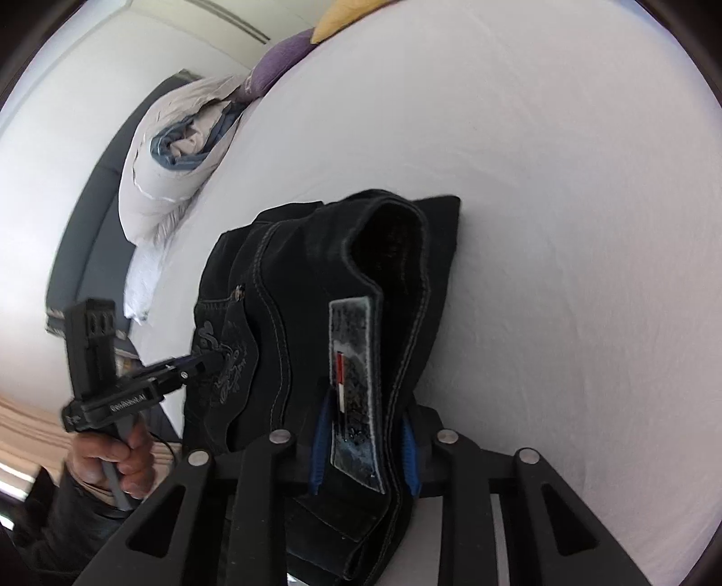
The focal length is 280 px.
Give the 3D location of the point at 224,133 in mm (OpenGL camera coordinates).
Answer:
(-527, 685, -806)

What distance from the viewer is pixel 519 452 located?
2.53 inches

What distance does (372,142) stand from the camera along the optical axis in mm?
201

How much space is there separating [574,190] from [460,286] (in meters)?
0.073

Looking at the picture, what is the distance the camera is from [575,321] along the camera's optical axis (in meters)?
0.081

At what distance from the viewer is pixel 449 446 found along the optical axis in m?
0.070

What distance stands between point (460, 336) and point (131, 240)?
1231 millimetres

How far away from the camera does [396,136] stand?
0.183 meters

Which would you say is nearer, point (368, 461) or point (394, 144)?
point (368, 461)

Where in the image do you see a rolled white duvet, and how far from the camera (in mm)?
[171, 167], 614 mm

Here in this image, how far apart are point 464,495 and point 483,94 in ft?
0.722

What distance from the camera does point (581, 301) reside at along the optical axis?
80 millimetres

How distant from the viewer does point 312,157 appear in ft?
0.873

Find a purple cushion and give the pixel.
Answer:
(280, 62)

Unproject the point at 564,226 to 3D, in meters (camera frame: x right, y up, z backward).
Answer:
(0.085, 0.036, -0.090)

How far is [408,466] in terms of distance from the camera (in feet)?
0.247

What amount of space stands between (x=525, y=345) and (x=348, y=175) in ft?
0.607

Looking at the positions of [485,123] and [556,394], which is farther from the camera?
[485,123]

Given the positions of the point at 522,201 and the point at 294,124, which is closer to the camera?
the point at 522,201
